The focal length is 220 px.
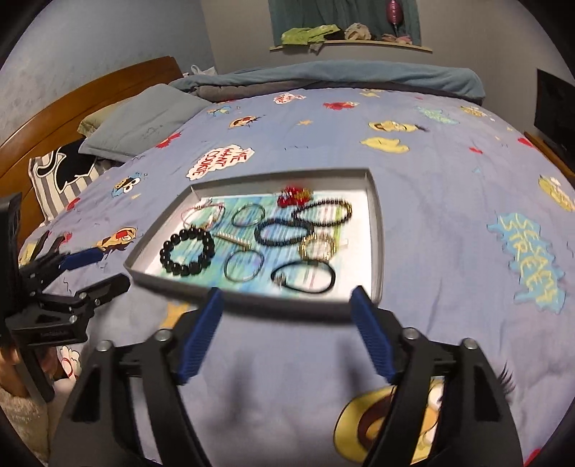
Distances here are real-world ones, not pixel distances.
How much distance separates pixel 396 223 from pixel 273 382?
0.206 m

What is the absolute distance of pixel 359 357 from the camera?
14.1 cm

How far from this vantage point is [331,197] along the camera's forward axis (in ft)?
0.946

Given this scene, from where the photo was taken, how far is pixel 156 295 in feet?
0.748

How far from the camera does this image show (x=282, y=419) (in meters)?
0.126

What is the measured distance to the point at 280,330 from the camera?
0.569 feet

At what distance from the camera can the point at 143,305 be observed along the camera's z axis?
0.222 m

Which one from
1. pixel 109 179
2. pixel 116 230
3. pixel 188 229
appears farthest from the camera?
pixel 109 179

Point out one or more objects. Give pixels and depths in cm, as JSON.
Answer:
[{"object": "bedspread", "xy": [449, 187], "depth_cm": 25.7}]

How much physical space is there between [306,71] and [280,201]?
1.015m

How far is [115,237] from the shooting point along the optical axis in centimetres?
33.6

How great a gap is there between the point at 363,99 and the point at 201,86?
989 mm

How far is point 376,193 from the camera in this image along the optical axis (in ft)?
0.720

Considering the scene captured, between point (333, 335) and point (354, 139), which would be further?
point (354, 139)

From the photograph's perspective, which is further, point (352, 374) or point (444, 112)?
point (444, 112)

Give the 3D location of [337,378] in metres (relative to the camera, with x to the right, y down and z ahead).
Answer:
(0.039, 0.106, 0.135)

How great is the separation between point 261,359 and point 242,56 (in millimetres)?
2597

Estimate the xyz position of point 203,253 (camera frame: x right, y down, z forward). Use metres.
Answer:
(-0.095, 0.021, 0.245)
